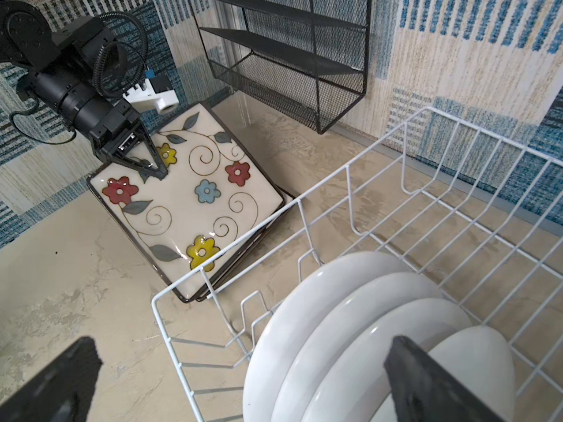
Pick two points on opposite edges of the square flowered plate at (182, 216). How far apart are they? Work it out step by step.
Actual size ~ 21.0 cm
Edges: (130, 236), (241, 146)
Apparent size = sqrt((241 - 130)**2 + (236 - 146)**2) = 143 px
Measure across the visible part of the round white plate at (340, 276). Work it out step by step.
Actual size ~ 15.5 cm
Edges: (243, 417), (372, 251)
Apparent size = sqrt((372 - 243)**2 + (417 - 251)**2) = 210 px
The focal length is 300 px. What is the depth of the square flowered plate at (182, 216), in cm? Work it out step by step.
Depth = focal length * actual size / apparent size = 300 * 21.0 / 143 = 44.1 cm
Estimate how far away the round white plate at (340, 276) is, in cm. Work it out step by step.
Depth = focal length * actual size / apparent size = 300 * 15.5 / 210 = 22.1 cm
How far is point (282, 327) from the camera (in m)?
0.215
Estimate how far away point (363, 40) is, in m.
0.473
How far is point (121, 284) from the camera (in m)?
0.478
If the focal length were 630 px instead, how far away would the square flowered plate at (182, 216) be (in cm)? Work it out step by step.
Depth = focal length * actual size / apparent size = 630 * 21.0 / 143 = 92.5 cm
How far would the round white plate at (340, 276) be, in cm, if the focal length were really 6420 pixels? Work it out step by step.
Depth = focal length * actual size / apparent size = 6420 * 15.5 / 210 = 473.9 cm
